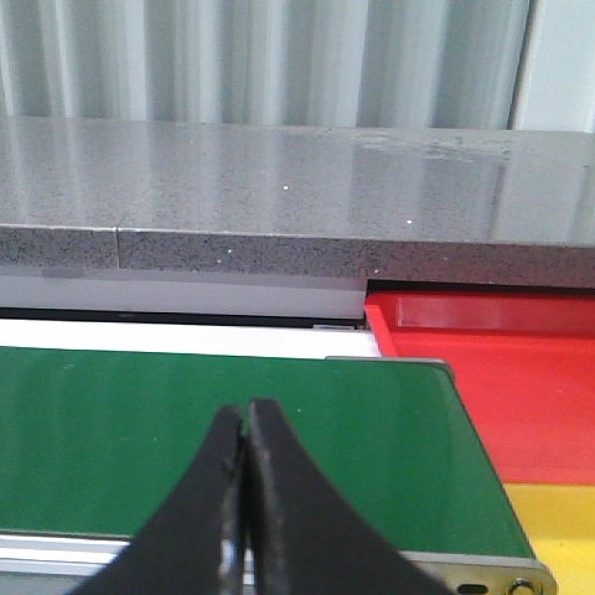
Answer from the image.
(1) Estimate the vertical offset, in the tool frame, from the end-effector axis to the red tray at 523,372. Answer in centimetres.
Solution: Down: 17.2 centimetres.
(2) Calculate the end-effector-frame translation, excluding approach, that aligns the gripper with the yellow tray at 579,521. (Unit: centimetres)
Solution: Right: 18.1 centimetres, then down: 17.0 centimetres.
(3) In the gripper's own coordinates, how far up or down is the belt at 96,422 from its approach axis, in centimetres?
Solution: Down: 11.0 centimetres.
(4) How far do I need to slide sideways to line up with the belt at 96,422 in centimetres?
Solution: Left: 8.0 centimetres.
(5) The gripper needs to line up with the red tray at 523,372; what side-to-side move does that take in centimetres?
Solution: Right: 22.4 centimetres.
